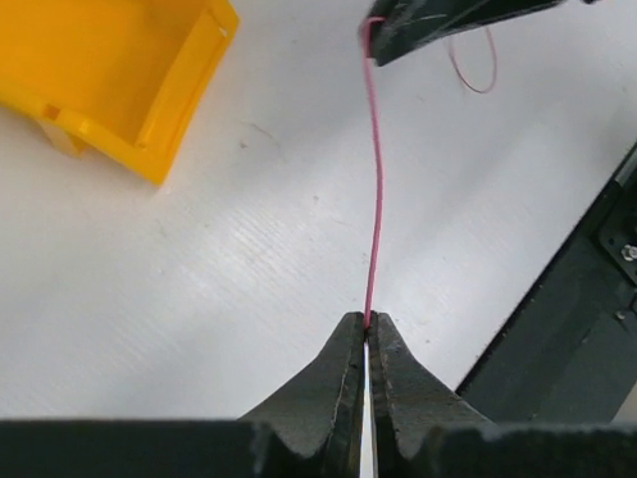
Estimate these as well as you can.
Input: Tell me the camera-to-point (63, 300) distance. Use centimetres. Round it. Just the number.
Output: 34
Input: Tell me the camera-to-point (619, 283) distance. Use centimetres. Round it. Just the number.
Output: 46
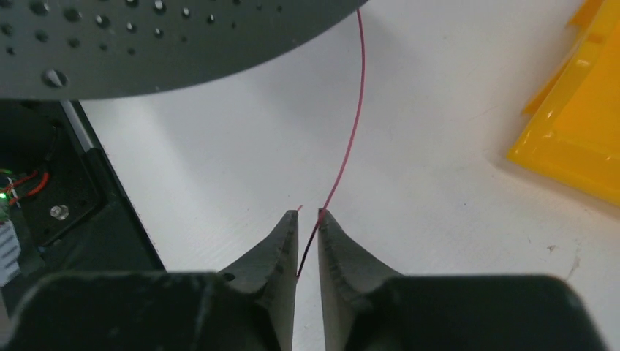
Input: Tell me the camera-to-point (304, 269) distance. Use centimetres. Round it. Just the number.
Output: 23
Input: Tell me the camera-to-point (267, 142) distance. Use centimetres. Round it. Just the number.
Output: 27
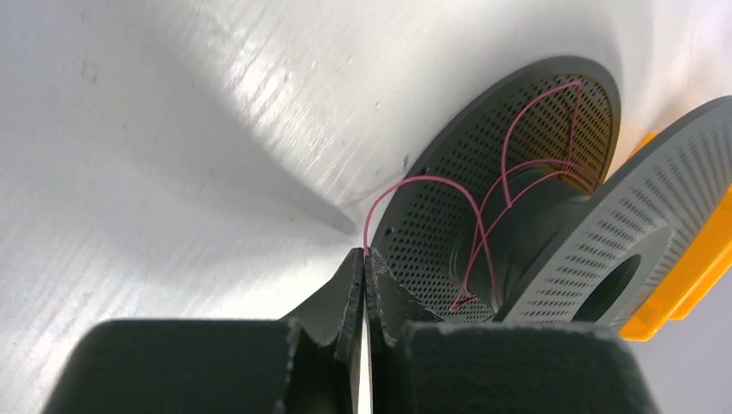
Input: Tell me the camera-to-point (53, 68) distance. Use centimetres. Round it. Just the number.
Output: 8
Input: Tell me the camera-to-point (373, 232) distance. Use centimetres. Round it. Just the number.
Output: 16
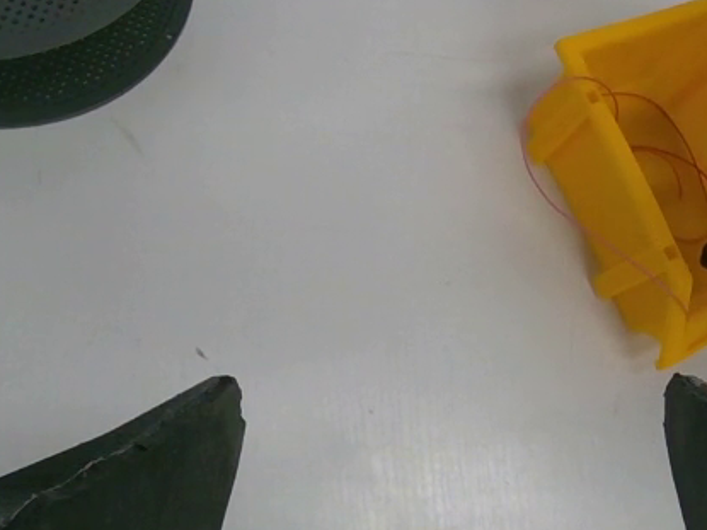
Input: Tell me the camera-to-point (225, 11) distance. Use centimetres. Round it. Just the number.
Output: 44
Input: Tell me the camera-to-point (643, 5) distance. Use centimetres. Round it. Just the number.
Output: 49
